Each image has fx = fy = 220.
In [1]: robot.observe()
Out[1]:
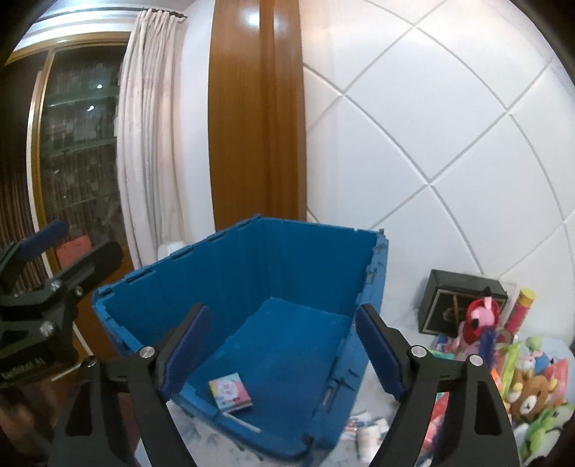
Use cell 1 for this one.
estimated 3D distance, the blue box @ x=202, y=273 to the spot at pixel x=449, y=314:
71cm
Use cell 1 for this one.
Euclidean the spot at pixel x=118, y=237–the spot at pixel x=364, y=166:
168cm
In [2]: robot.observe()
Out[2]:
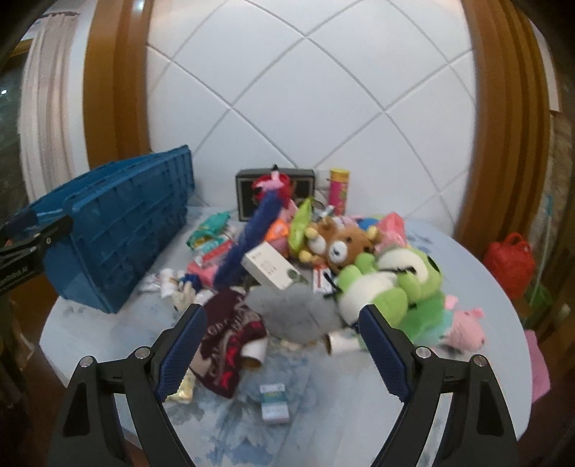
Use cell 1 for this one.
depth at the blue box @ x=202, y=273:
51cm
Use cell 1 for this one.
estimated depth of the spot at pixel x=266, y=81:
63cm
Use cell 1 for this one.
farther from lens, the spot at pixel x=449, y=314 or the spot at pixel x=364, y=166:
The spot at pixel x=364, y=166
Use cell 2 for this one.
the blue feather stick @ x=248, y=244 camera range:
50cm
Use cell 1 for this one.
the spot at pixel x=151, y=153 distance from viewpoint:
109cm
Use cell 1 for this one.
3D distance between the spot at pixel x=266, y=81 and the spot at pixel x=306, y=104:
18cm
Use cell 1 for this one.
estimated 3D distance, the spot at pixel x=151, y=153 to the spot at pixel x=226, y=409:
135cm
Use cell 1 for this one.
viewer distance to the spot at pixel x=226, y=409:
36cm
